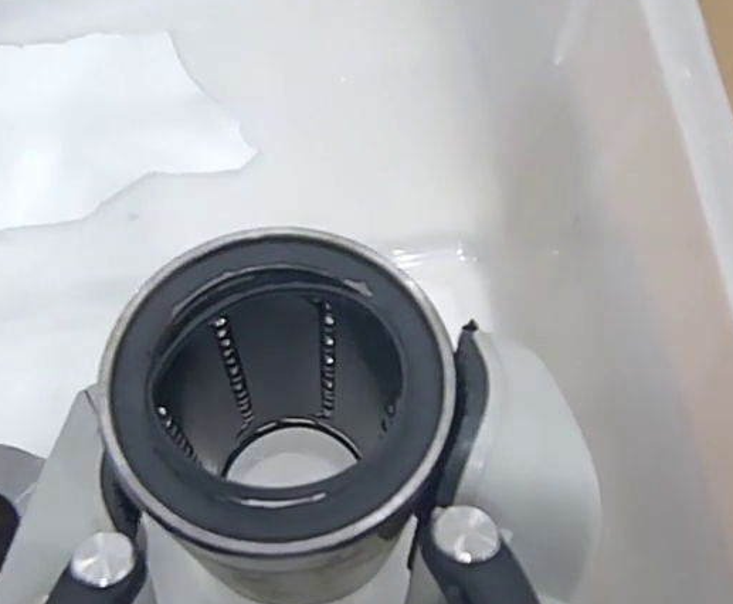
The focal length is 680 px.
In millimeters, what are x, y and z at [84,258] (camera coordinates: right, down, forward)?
(-79, -12, 184)

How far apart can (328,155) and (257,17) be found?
0.137 feet

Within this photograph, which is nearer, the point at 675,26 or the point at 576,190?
the point at 675,26

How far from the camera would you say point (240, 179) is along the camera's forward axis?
164mm

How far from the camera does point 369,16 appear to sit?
0.127 m

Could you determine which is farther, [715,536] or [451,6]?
[451,6]

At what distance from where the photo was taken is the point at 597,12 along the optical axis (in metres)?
0.121

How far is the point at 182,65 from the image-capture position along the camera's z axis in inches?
5.12

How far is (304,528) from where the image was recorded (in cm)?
9.2

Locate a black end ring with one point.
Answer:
(271, 521)

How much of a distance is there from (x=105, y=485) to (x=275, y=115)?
0.084 metres

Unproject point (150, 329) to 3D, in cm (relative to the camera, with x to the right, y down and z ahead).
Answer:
(-3.5, 0.4, 10.7)

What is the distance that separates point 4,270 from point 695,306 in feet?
0.560

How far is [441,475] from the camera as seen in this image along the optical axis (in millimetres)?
100

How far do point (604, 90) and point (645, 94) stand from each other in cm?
1.3

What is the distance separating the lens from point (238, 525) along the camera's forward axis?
91mm

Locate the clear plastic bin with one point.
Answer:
[702,91]

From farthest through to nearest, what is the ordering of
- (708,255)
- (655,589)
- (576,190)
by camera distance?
1. (576,190)
2. (655,589)
3. (708,255)

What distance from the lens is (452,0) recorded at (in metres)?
0.125
